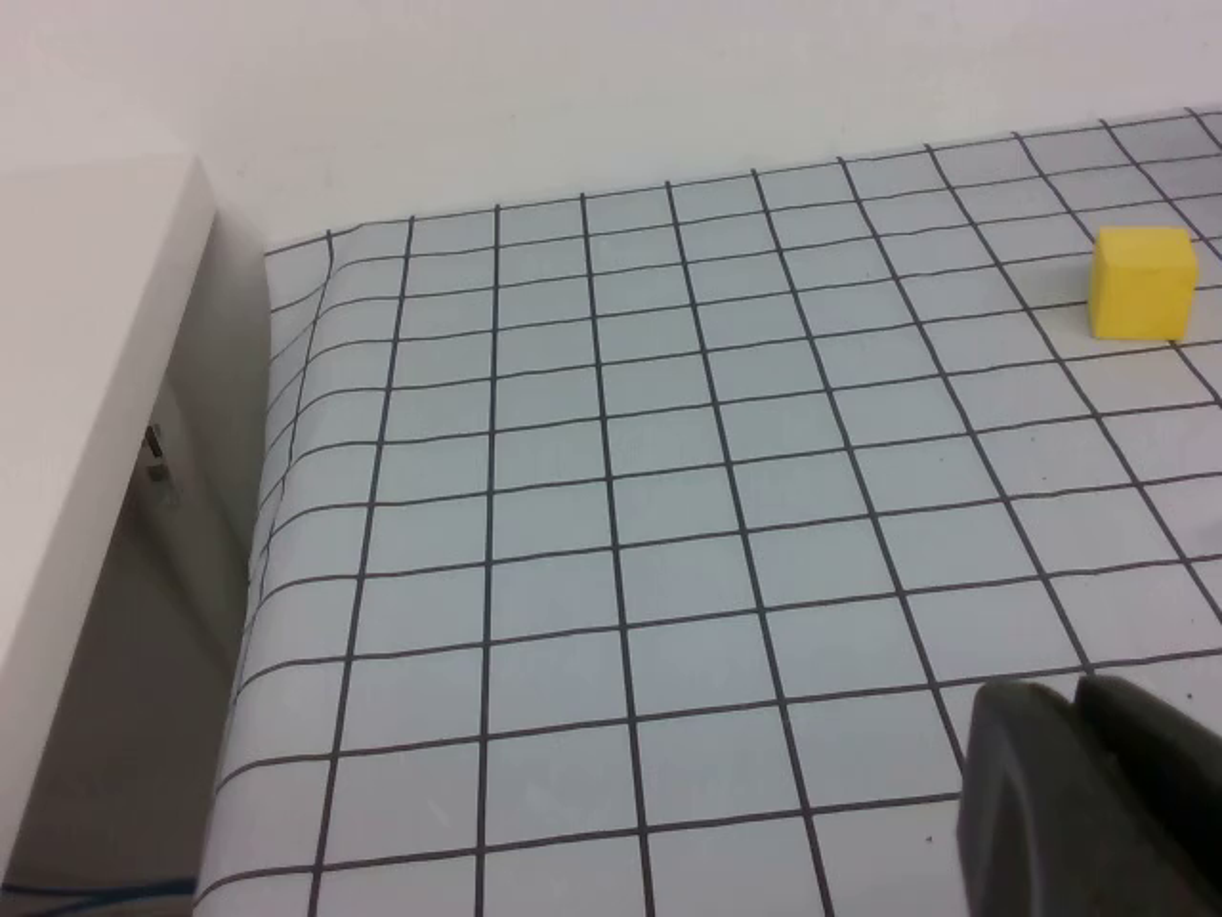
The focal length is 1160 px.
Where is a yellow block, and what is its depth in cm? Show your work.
Location: (1142, 272)
Opposite edges: (1142, 228), (1142, 339)
Apparent size = 339 − 228 = 111 px
True size ≈ 5.3 cm
Distance from the camera = focal length × true size / apparent size = 1160 × 5.3 / 111 = 55.4 cm
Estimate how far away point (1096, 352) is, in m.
0.558
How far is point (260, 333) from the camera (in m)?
0.811
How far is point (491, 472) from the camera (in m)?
0.536
